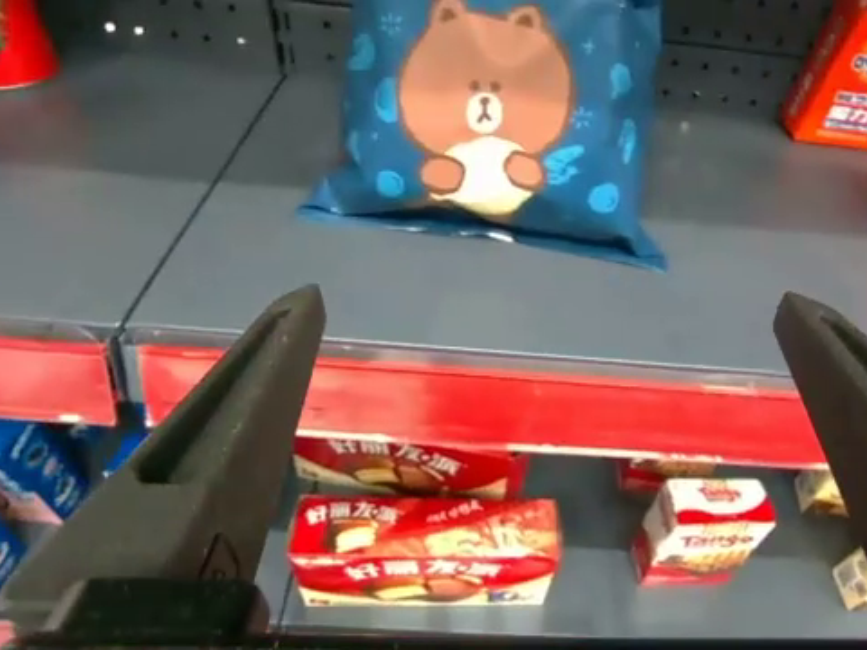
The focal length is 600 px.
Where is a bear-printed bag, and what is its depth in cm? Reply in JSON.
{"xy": [497, 102], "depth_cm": 26.1}
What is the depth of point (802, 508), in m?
0.668
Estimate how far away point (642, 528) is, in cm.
58.4
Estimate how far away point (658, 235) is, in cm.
33.9
